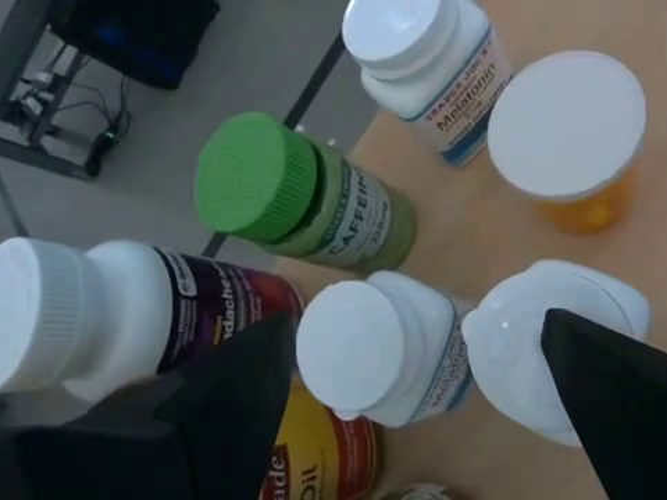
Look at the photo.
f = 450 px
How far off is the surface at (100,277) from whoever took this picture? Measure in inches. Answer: Around 6.5 inches
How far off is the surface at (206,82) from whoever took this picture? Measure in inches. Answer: Around 80.3 inches
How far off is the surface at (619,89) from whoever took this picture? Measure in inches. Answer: Around 4.6 inches
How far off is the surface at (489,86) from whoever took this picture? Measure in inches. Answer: Around 6.8 inches
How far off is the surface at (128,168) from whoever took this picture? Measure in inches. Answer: Around 90.0 inches
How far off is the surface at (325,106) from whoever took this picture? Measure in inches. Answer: Around 62.9 inches
